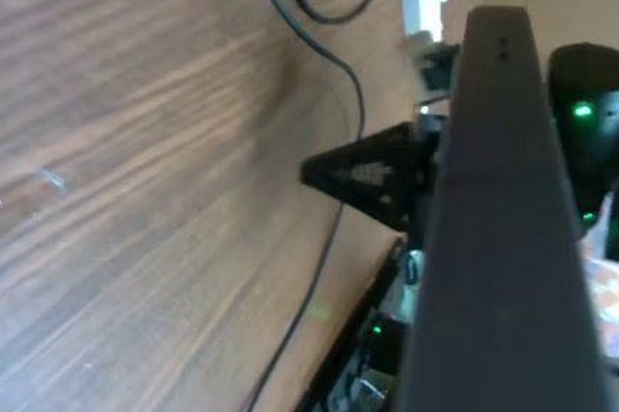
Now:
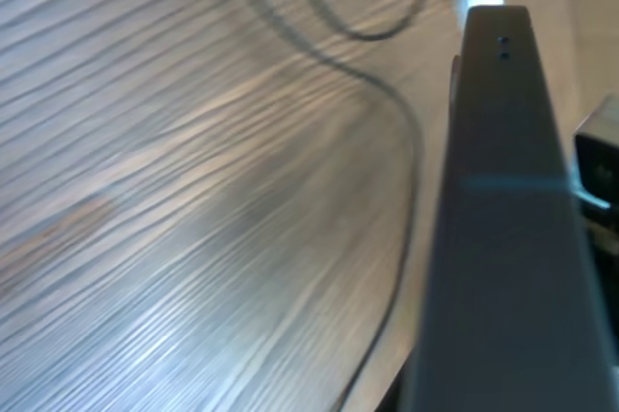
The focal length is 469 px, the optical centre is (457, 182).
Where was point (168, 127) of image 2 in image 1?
[120, 100]
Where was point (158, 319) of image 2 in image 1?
[77, 332]
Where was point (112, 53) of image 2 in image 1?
[67, 1]
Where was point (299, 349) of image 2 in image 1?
[218, 354]
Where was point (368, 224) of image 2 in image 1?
[298, 218]
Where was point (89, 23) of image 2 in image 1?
out of view
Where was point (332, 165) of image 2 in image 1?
[276, 155]
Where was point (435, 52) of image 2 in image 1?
[380, 43]
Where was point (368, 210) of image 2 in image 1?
[300, 203]
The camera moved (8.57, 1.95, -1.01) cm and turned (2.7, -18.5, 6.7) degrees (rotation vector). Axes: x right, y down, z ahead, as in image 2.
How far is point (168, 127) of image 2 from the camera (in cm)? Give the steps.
In image 1: (120, 100)
Lens distortion: small
Without the rotation = (120, 100) rotated by (-2.7, 18.5, -6.7) degrees = (308, 159)
Disparity in x = 308 - 168 = 140 px
Pixels from centre = 308 - 457 = -149 px
Depth = (focal length * move right - pixels from centre * move ahead) / disparity = (469 * 8.57 - (-149) * (-1.01)) / 140 = (4019.33 - 150.49) / 140 = 3868.84 / 140 = 27.6 cm
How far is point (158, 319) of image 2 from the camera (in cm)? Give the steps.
In image 1: (77, 332)
Lens distortion: too large to triangulate
Depth by eye ~ 28.2 cm
